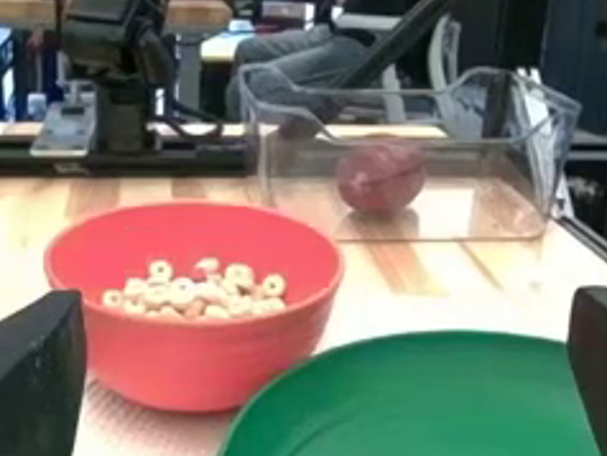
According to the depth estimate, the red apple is 64.4 cm from the camera.
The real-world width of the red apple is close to 6.8 cm.
